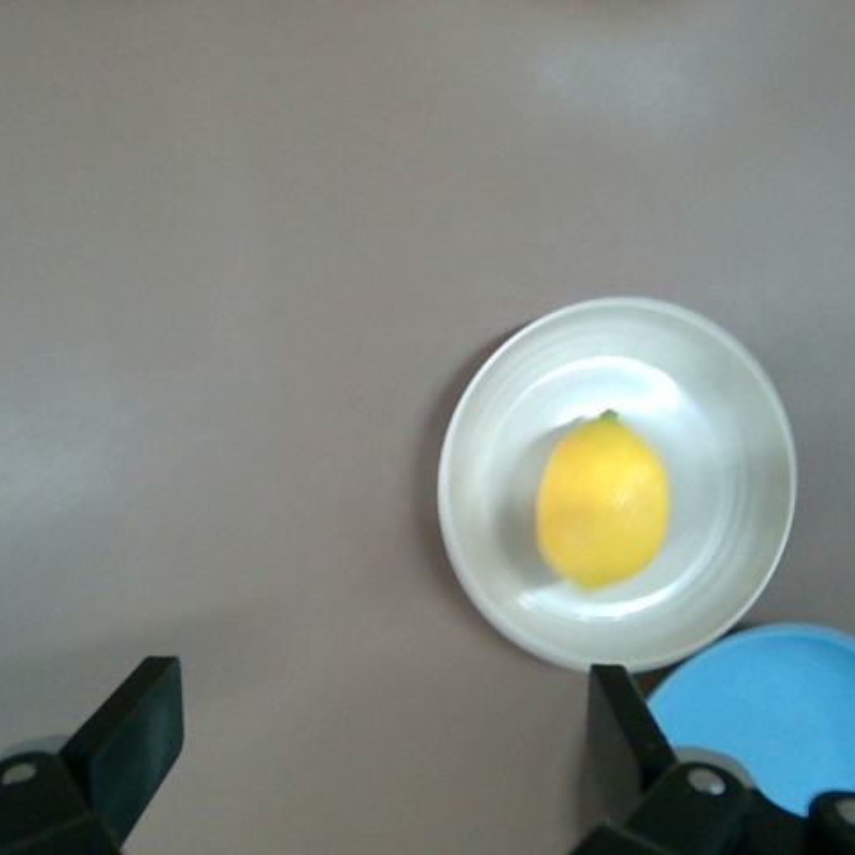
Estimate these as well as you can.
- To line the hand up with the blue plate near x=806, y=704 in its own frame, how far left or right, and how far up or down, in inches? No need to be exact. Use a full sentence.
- Aligning the claw with the blue plate near x=806, y=704 in gripper coordinates takes 9 in to the right and 4 in down.
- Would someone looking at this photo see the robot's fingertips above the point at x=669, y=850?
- Yes.
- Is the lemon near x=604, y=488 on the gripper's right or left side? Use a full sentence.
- The lateral correction needed for the lemon near x=604, y=488 is to the right.
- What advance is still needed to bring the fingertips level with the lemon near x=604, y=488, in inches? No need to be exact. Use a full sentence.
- Along the gripper's pointing direction, the lemon near x=604, y=488 lies ahead of the fingertips by 6 in.
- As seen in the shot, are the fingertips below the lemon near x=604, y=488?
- Yes.
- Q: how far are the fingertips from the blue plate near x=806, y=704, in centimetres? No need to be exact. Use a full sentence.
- The straight-line distance between the gripper tips and the blue plate near x=806, y=704 is 34 cm.
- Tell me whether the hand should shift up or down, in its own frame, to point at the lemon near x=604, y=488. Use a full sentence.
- In the gripper's own frame, pointing straight at the lemon near x=604, y=488 requires the gripper to move up.
